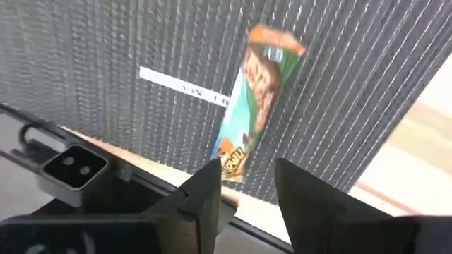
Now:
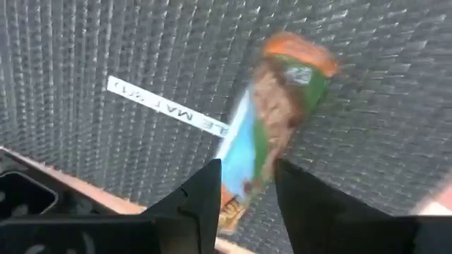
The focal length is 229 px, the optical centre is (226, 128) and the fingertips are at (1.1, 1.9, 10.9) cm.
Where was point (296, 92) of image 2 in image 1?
[273, 67]
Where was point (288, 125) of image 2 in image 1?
[270, 90]
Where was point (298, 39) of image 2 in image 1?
[271, 29]
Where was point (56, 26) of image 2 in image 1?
[102, 34]
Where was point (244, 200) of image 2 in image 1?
[244, 150]
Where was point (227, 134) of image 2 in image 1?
[228, 104]
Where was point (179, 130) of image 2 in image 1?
[193, 103]
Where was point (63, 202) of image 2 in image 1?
[110, 167]
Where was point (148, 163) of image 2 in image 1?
[172, 131]
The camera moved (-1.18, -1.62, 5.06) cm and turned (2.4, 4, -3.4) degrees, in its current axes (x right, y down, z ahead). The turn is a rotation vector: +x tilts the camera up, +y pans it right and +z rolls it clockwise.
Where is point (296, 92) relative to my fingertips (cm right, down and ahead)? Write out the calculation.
In image 1: (273, 67)
Lens distortion: small
Without the rotation = (273, 67) rotated by (-2.4, -4, 3.4) degrees = (259, 80)
Shift in x = 259 - 296 = -37 px
Pixels from centre = 259 - 226 = 33 px
Depth = (focal length * move right - pixels from centre * move ahead) / shift = (229 * (-1.18) - 33 * 5.06) / (-37) = (-270.22 - 166.98) / (-37) = -437.2 / (-37) = 11.8 cm
Right of the camera = (x - centre x) * depth / focal length = (296 - 226) * 11.8 / 229 = 3.6 cm
Down from the camera = (y - centre y) * depth / focal length = (92 - 128) * 11.8 / 229 = -1.9 cm
Offset = (right, down, depth) - fingertips = (3.6, -1.9, 11.8) - (1.1, 1.9, 10.9) = (2.5, -3.8, 0.9) cm
Between the fingers? no
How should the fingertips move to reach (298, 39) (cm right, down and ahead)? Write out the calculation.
In image 1: (271, 29)
Lens distortion: small
Without the rotation = (271, 29) rotated by (-2.4, -4, 3.4) degrees = (259, 44)
Shift in x = 259 - 298 = -39 px
Pixels from centre = 259 - 226 = 33 px
Depth = (focal length * move right - pixels from centre * move ahead) / shift = (229 * (-1.18) - 33 * 5.06) / (-39) = (-270.22 - 166.98) / (-39) = -437.2 / (-39) = 11.2 cm
Right of the camera = (x - centre x) * depth / focal length = (298 - 226) * 11.2 / 229 = 3.5 cm
Down from the camera = (y - centre y) * depth / focal length = (39 - 128) * 11.2 / 229 = -4.4 cm
Offset = (right, down, depth) - fingertips = (3.5, -4.4, 11.2) - (1.1, 1.9, 10.9) = (2.4, -6.3, 0.3) cm
Between the fingers? no
